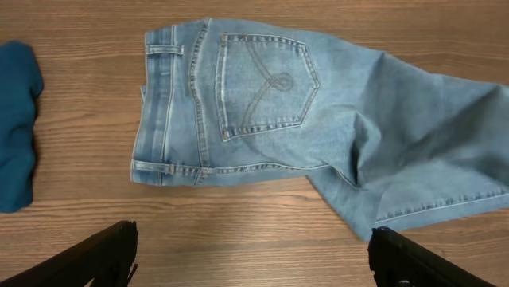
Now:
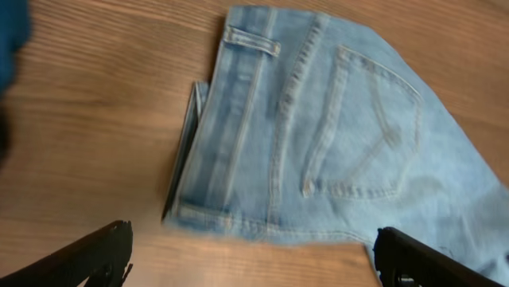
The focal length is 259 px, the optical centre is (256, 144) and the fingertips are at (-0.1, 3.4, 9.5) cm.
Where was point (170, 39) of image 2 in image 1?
[122, 65]
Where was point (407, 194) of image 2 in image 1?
[316, 123]
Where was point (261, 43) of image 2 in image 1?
[170, 49]
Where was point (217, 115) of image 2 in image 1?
[152, 102]
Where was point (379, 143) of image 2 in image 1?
[266, 89]
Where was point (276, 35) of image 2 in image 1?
[180, 41]
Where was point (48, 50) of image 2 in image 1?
[53, 92]
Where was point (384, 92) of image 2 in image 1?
[263, 52]
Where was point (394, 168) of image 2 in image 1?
[292, 105]
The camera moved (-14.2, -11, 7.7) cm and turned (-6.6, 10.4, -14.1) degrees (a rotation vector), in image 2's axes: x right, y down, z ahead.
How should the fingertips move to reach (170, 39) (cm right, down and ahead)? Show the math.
Same point in image 1: (122, 65)
Lens distortion: small
Without the rotation = (122, 65) rotated by (6.6, -10.4, 14.1) degrees = (79, -23)
Parallax in x = 79 - 170 = -91 px
Pixels from centre = 79 - 256 = -177 px
Depth = (focal length * move right - pixels from centre * move ahead) / parallax = (259 * (-14.2) - (-177) * 7.7) / (-91) = (-3677.8 - (-1362.9)) / (-91) = -2314.9 / (-91) = 25.4 cm
Right of the camera = (x - centre x) * depth / focal length = (170 - 256) * 25.4 / 259 = -8.4 cm
Down from the camera = (y - centre y) * depth / focal length = (39 - 144) * 25.4 / 259 = -10.3 cm
From the fingertips = (right, down, depth) - fingertips = (-8.4, -10.3, 25.4) - (-0.1, 3.4, 9.5) = (-8.3, -13.7, 15.9) cm
Would closing now pinch that exact spot? no
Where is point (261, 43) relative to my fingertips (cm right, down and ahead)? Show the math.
Same point in image 1: (170, 49)
Lens distortion: small
Without the rotation = (170, 49) rotated by (6.6, -10.4, 14.1) degrees = (142, -22)
Parallax in x = 142 - 261 = -119 px
Pixels from centre = 142 - 256 = -114 px
Depth = (focal length * move right - pixels from centre * move ahead) / parallax = (259 * (-14.2) - (-114) * 7.7) / (-119) = (-3677.8 - (-877.8)) / (-119) = -2800 / (-119) = 23.5 cm
Right of the camera = (x - centre x) * depth / focal length = (261 - 256) * 23.5 / 259 = 0.5 cm
Down from the camera = (y - centre y) * depth / focal length = (43 - 144) * 23.5 / 259 = -9.2 cm
From the fingertips = (right, down, depth) - fingertips = (0.5, -9.2, 23.5) - (-0.1, 3.4, 9.5) = (0.6, -12.6, 14.0) cm
Would closing now pinch that exact spot? no
